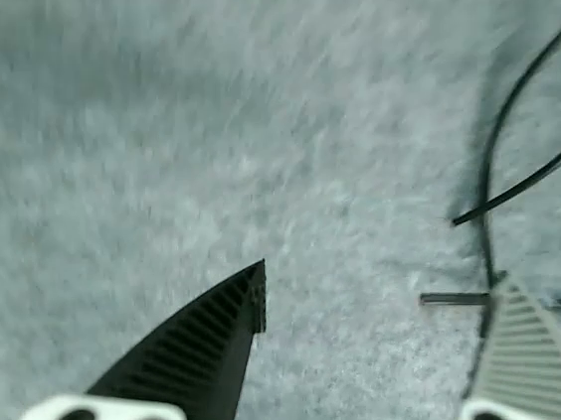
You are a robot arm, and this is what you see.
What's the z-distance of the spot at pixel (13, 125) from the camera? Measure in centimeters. Depth: 18.9 centimeters.
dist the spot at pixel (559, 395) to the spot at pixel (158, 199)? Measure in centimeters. I get 16.0 centimeters.
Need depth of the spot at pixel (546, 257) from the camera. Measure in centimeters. About 19.4 centimeters.
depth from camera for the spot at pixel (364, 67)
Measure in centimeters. It's about 17.1 centimeters away.
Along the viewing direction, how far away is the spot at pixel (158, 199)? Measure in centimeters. 19.6 centimeters or so.
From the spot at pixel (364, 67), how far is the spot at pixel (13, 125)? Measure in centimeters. About 14.5 centimeters apart.
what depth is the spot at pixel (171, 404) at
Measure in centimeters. 8.1 centimeters from the camera.
